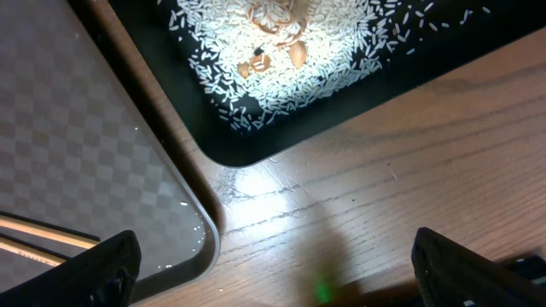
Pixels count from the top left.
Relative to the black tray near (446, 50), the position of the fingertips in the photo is lower.
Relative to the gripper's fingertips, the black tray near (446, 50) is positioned 11.3 cm right, 5.7 cm up and 11.8 cm forward.
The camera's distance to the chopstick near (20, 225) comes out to 23.5 cm.
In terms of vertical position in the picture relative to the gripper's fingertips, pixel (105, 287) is further down.
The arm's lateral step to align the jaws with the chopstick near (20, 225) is 21.5 cm left.
